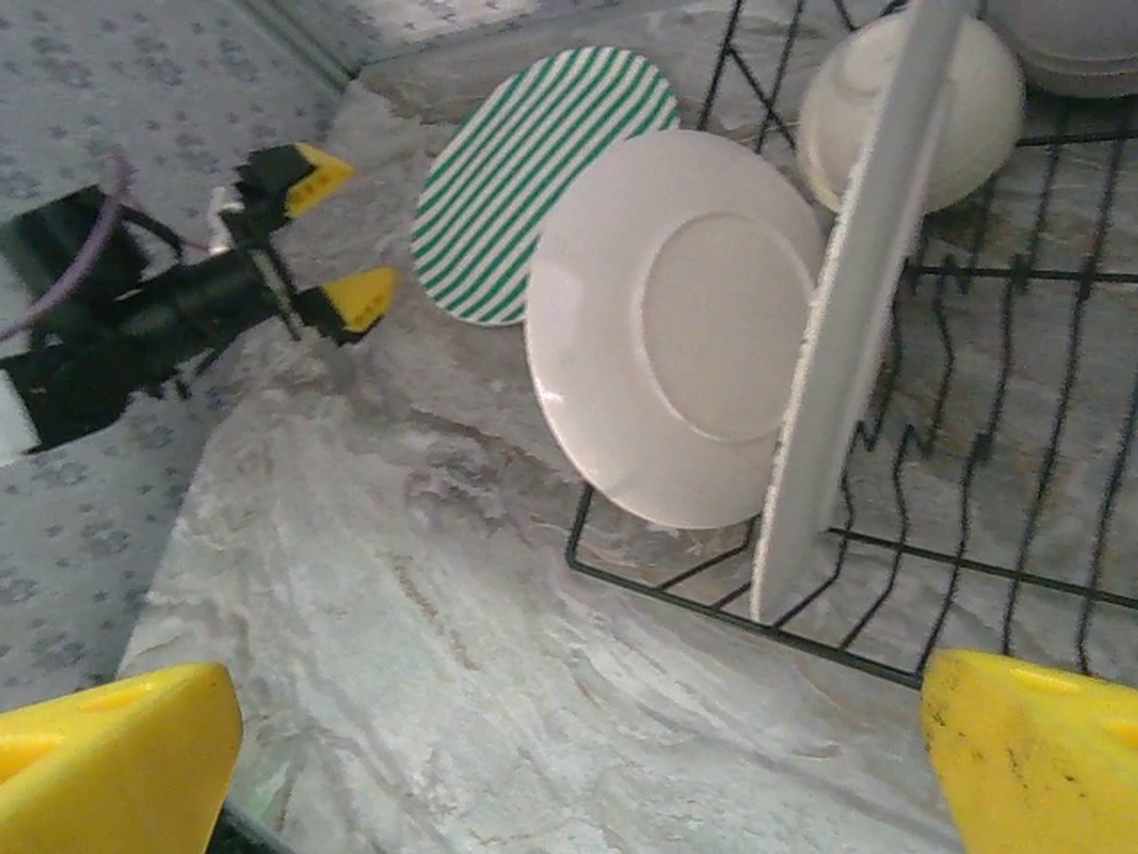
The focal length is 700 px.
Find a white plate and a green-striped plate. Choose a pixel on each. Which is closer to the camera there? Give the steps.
White plate: pixel (678, 258), depth ≈ 31.8 cm
Green-striped plate: pixel (562, 111), depth ≈ 57.6 cm
Depths: 31.8 < 57.6
Closer to the camera: white plate
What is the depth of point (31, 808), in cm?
6.0
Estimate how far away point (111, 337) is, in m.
0.443
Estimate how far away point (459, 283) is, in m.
0.577
